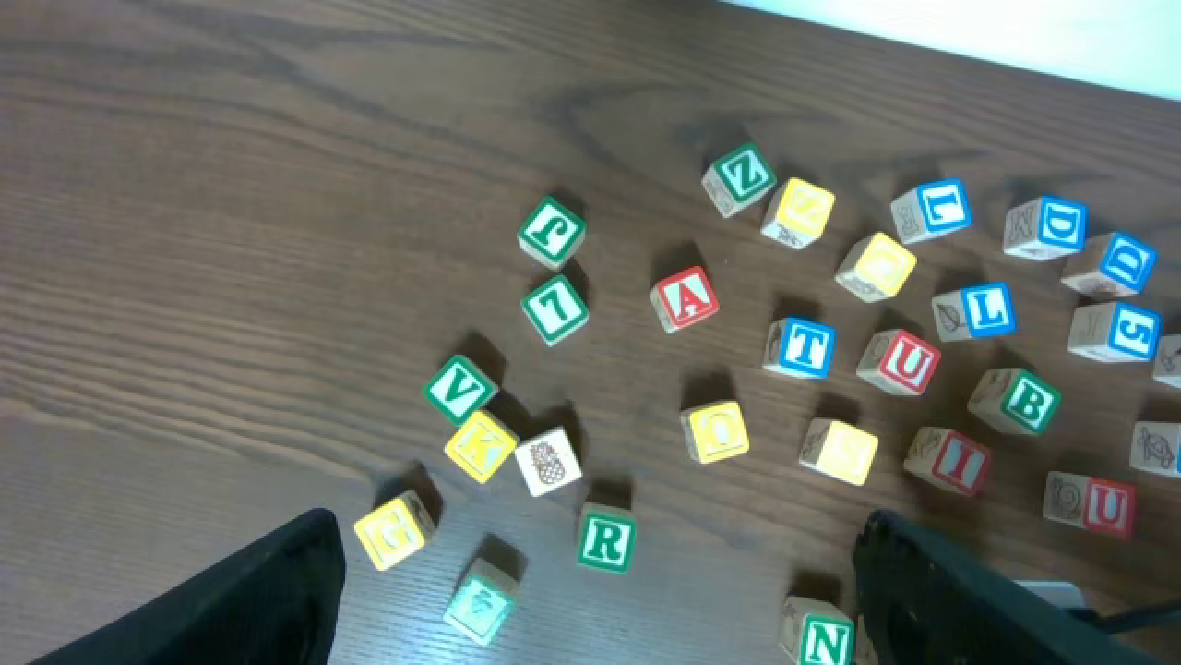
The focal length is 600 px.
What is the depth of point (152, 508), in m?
0.35
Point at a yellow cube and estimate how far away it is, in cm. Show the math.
Position in the image: (482, 444)
Edge pixels: (462, 468), (500, 423)
Size in pixels = √((500 − 462)² + (468 − 423)²) = 59 px
Physical size ≈ 3.3 cm
Depth = focal length × physical size ÷ size in pixels = 600 × 3.3 ÷ 59 = 33.6 cm
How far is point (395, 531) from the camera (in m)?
0.33
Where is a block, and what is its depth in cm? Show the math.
Position in the image: (875, 268)
Edge pixels: (857, 296), (894, 241)
Size in pixels = √((894 − 857)² + (296 − 241)²) = 66 px
Physical size ≈ 4.0 cm
Depth = focal length × physical size ÷ size in pixels = 600 × 4.0 ÷ 66 = 36.4 cm
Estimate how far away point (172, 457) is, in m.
0.36
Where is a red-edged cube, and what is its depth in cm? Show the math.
Position in the image: (687, 305)
Edge pixels: (656, 311), (711, 287)
Size in pixels = √((711 − 656)² + (311 − 287)²) = 60 px
Physical size ≈ 3.6 cm
Depth = focal length × physical size ÷ size in pixels = 600 × 3.6 ÷ 60 = 36.0 cm
